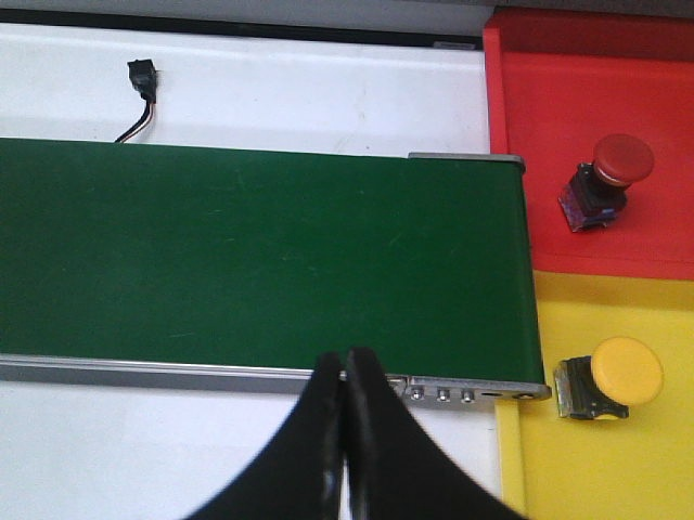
Prompt: In a right-to-left scan of the image, is the red button at (622, 159) met before or after the midpoint?
Response: before

Prompt: After flipping this image so top swaps with bottom, is the yellow button at (627, 368) on the left or right?
Response: right

Prompt: Should the gripper head left in the camera's view if it wants to get sideways closer to the yellow button at (627, 368)?
Response: no

